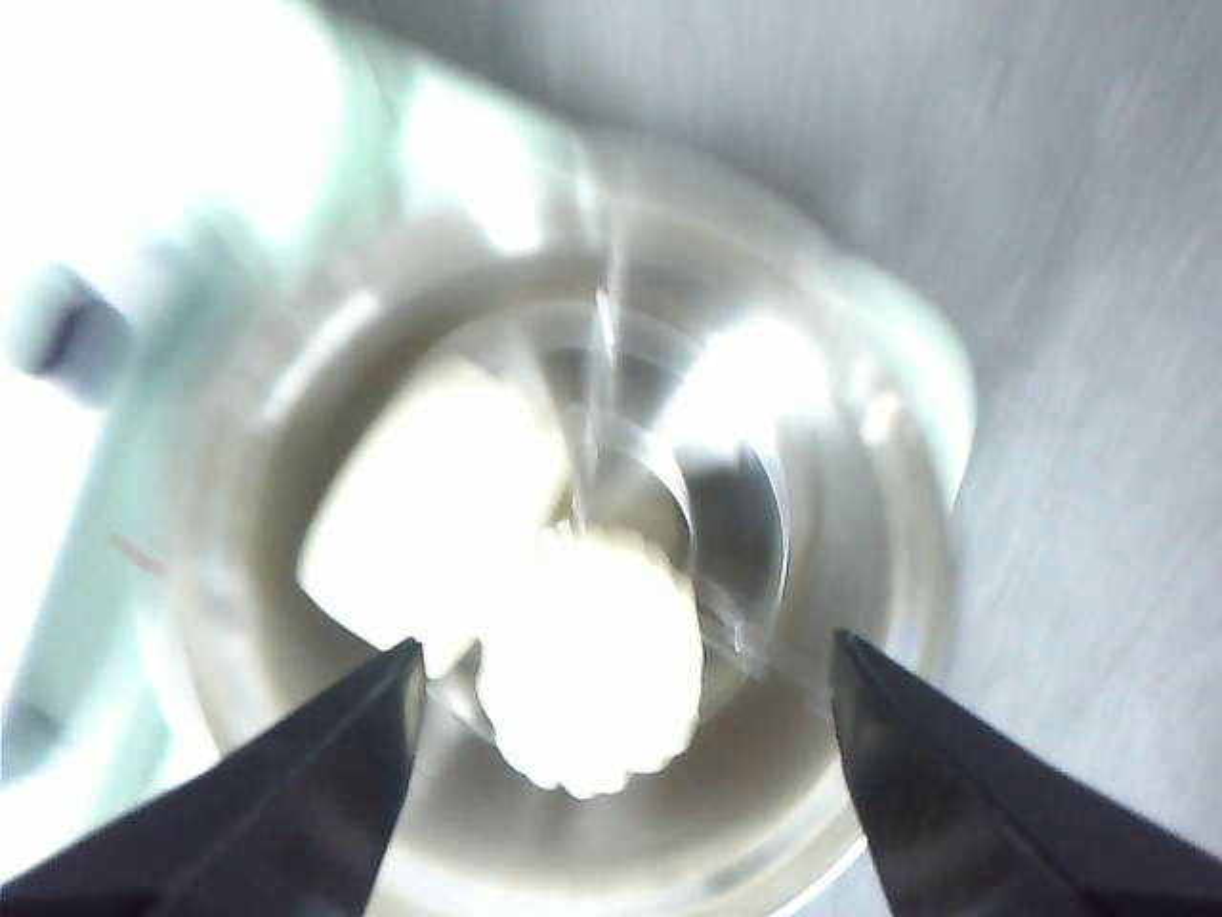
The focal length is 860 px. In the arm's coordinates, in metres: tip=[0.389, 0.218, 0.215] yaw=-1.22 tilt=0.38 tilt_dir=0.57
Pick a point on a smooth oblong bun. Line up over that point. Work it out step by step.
Smooth oblong bun: pixel (430, 507)
Going straight down, the gripper lands at: (654, 589)
Gap right in the image ≈ -0.045 m
Gap up in the image ≈ 0.019 m
Image right, in the arm's axes = (cos(yaw), sin(yaw)) = (cos(-1.22), sin(-1.22)) = (0.344, -0.939)
Image up, in the arm's axes = (-sin(yaw), cos(yaw)) = (0.939, 0.344)
Move = gap right · image right + gap up · image up = -0.045 · (0.344, -0.939) + 0.019 · (0.939, 0.344) = (0.002, 0.049) m
New position = tip + move = (0.389, 0.218) + (0.002, 0.049) = (0.391, 0.267) m
Distance to move = √(0.002² + 0.049²) = 0.049 m
Lined up to begin with (within 0.02 m)? 0.049 ≥ 0.02, so no
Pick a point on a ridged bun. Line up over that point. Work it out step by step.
Ridged bun: pixel (587, 667)
Going straight down, the gripper lands at: (654, 589)
Gap right in the image ≈ -0.014 m
Gap up in the image ≈ -0.017 m
Image right, in the arm's axes = (cos(yaw), sin(yaw)) = (cos(-1.22), sin(-1.22)) = (0.344, -0.939)
Image up, in the arm's axes = (-sin(yaw), cos(yaw)) = (0.939, 0.344)
Move = gap right · image right + gap up · image up = -0.014 · (0.344, -0.939) + (-0.017) · (0.939, 0.344) = (-0.021, 0.007) m
New position = tip + move = (0.389, 0.218) + (-0.021, 0.007) = (0.368, 0.225) m
Distance to move = √((-0.021)² + 0.007²) = 0.022 m
Lined up to begin with (within 0.02 m)? 0.022 ≥ 0.02, so no
